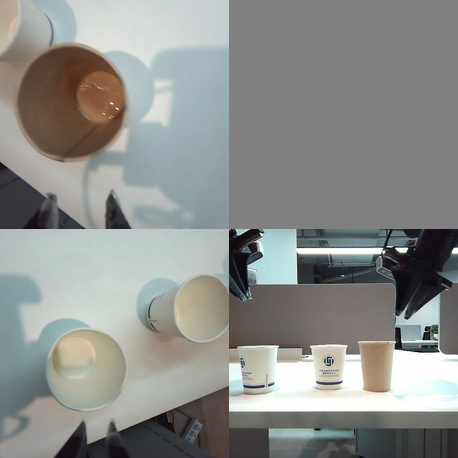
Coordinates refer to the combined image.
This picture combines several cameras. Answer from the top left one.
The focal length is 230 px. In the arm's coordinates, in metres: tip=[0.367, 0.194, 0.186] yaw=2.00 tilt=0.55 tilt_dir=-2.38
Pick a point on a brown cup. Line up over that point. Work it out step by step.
Brown cup: at (71, 102)
Spot straight below the gripper: (125, 136)
Error right in the image ≈ -0.052 m
Error up in the image ≈ 0.034 m
Image right, in the arm's axes = (cos(yaw), sin(yaw)) = (cos(2.00), sin(2.00)) = (-0.416, 0.909)
Image up, in the arm's axes = (-sin(yaw), cos(yaw)) = (-0.909, -0.416)
Move = error right * image right + error up * image up = -0.052 * (-0.416, 0.909) + 0.034 * (-0.909, -0.416) = (-0.009, -0.061) m
Target = tip + move = (0.367, 0.194) + (-0.009, -0.061) = (0.358, 0.133) m
Length of the move = sqrt((-0.009)^2 + (-0.061)^2) = 0.062 m
Lined up before moving (within 0.02 m)? 0.062 >= 0.02, so no
